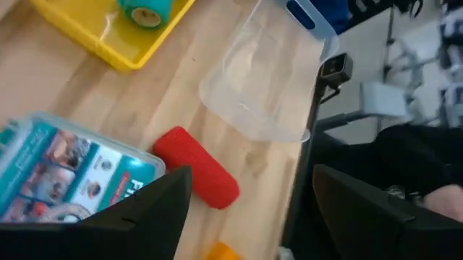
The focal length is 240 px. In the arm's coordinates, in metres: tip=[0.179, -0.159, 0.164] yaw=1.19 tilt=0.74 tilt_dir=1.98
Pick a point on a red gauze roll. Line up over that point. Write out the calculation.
Red gauze roll: pixel (177, 148)
Going straight down, the gripper lands at: (156, 170)
Gap right in the image: about 0.012 m
Gap up in the image: about 0.022 m
Image right, in the arm's axes = (cos(yaw), sin(yaw)) = (cos(1.19), sin(1.19)) = (0.372, 0.928)
Image up, in the arm's axes = (-sin(yaw), cos(yaw)) = (-0.928, 0.372)
Move = gap right * image right + gap up * image up = 0.012 * (0.372, 0.928) + 0.022 * (-0.928, 0.372) = (-0.016, 0.019) m
New position = tip + move = (0.179, -0.159) + (-0.016, 0.019) = (0.163, -0.140) m
Length of the move = sqrt((-0.016)^2 + 0.019^2) = 0.025 m
Already lined up (within 0.02 m)? 0.025 >= 0.02, so no
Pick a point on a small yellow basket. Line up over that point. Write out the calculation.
Small yellow basket: pixel (92, 20)
Going straight down, the gripper lands at: (156, 170)
Gap right in the image: about -0.073 m
Gap up in the image: about 0.154 m
Image right, in the arm's axes = (cos(yaw), sin(yaw)) = (cos(1.19), sin(1.19)) = (0.372, 0.928)
Image up, in the arm's axes = (-sin(yaw), cos(yaw)) = (-0.928, 0.372)
Move = gap right * image right + gap up * image up = -0.073 * (0.372, 0.928) + 0.154 * (-0.928, 0.372) = (-0.170, -0.010) m
New position = tip + move = (0.179, -0.159) + (-0.170, -0.010) = (0.009, -0.169) m
Length of the move = sqrt((-0.170)^2 + (-0.010)^2) = 0.170 m
Already lined up (within 0.02 m)? 0.170 >= 0.02, so no
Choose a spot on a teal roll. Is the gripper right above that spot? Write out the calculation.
Teal roll: pixel (148, 11)
Going straight down, the gripper lands at: (156, 170)
Gap right in the image: about -0.024 m
Gap up in the image: about 0.163 m
Image right, in the arm's axes = (cos(yaw), sin(yaw)) = (cos(1.19), sin(1.19)) = (0.372, 0.928)
Image up, in the arm's axes = (-sin(yaw), cos(yaw)) = (-0.928, 0.372)
Move = gap right * image right + gap up * image up = -0.024 * (0.372, 0.928) + 0.163 * (-0.928, 0.372) = (-0.160, 0.038) m
New position = tip + move = (0.179, -0.159) + (-0.160, 0.038) = (0.019, -0.121) m
Length of the move = sqrt((-0.160)^2 + 0.038^2) = 0.164 m
Lined up (within 0.02 m)? 0.164 >= 0.02, so no
